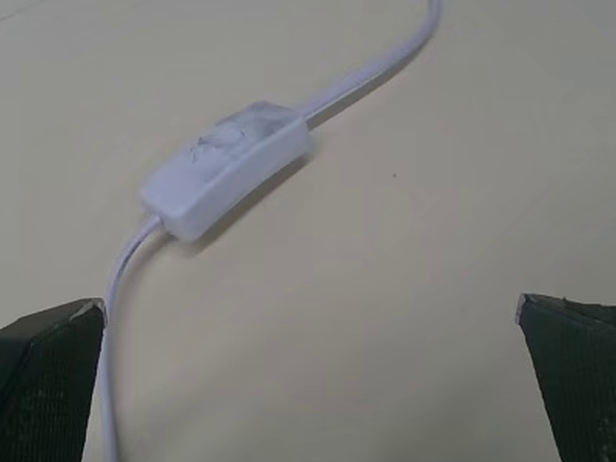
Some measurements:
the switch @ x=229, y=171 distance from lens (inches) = 7.5
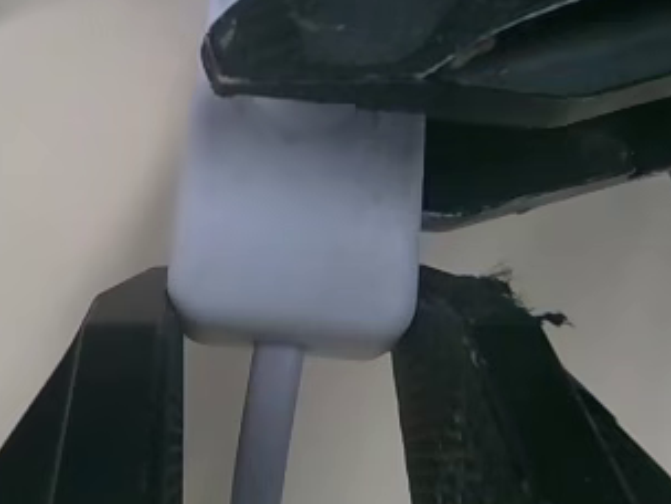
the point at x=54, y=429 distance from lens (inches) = 2.7
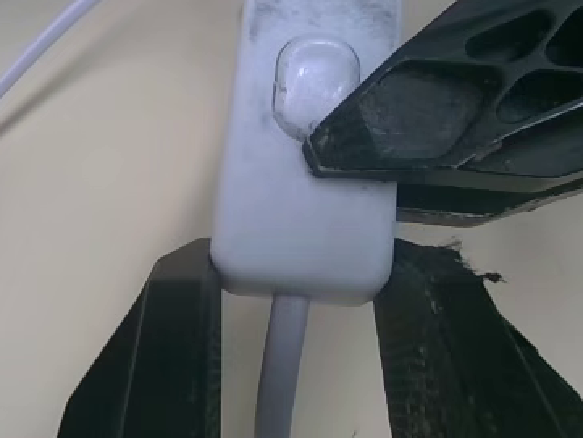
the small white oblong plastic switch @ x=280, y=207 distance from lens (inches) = 3.2
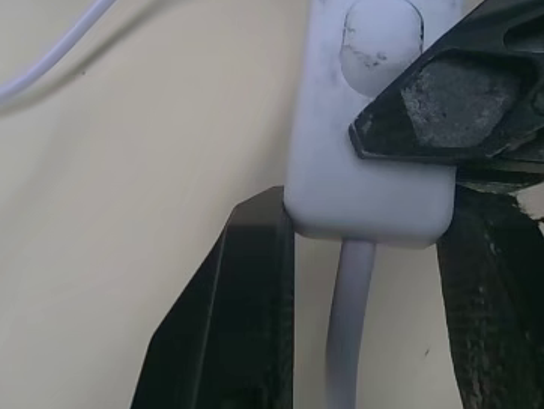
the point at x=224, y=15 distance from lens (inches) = 9.2
